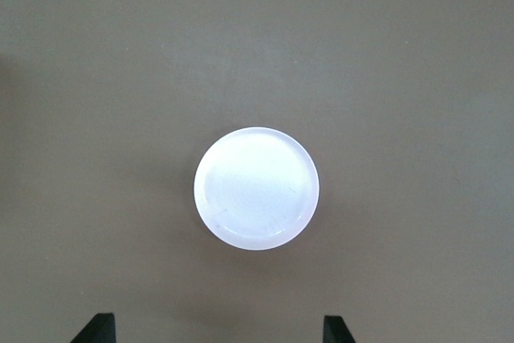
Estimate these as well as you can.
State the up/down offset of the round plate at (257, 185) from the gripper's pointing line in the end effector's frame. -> up by 28 mm
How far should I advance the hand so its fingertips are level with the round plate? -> 384 mm
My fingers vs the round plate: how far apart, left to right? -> right by 31 mm
